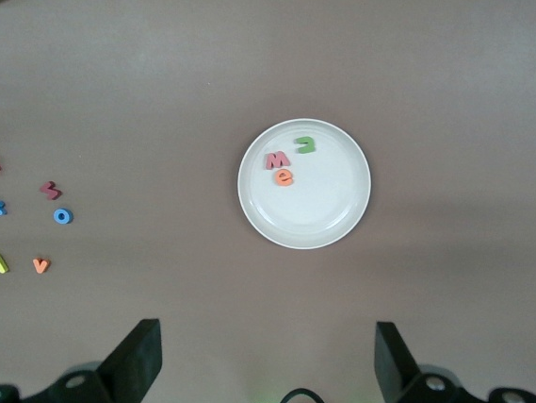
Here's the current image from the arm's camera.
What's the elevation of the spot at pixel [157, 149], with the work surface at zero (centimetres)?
0.0 centimeters
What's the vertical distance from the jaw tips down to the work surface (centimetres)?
41.3 centimeters
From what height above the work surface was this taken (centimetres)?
55.9 centimeters
